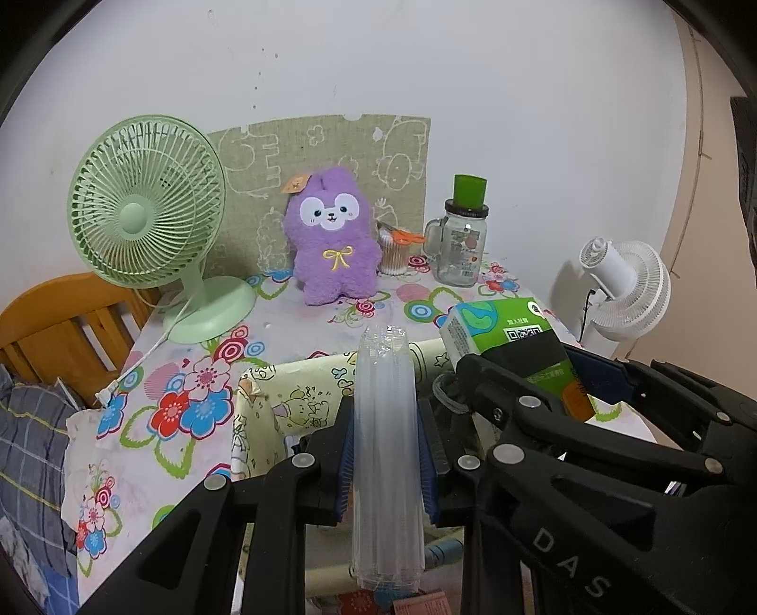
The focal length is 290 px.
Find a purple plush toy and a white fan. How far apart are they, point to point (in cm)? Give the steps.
Purple plush toy: at (327, 221), depth ≈ 40.2 cm
White fan: at (616, 270), depth ≈ 51.5 cm
Difference across the image ≈ 63.7 cm
Depth difference = 51.5 − 40.2 = 11.3 cm
Total distance = √(difference across the image² + depth difference²) = √(63.7² + 11.3²) = 64.7 cm
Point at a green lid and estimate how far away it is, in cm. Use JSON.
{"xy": [469, 193], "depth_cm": 39.5}
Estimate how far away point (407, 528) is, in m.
0.080
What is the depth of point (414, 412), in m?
0.109
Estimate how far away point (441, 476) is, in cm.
7.0
